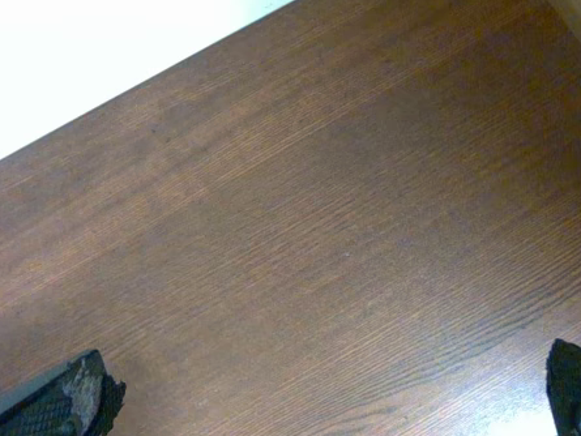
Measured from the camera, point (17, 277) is 43.9 cm away.
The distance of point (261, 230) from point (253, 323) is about 9.1 cm.
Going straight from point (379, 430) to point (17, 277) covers 38.7 cm.
